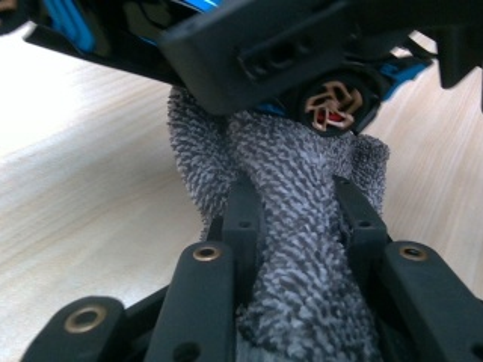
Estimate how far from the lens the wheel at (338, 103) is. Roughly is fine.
10 centimeters
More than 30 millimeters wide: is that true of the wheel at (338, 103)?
No
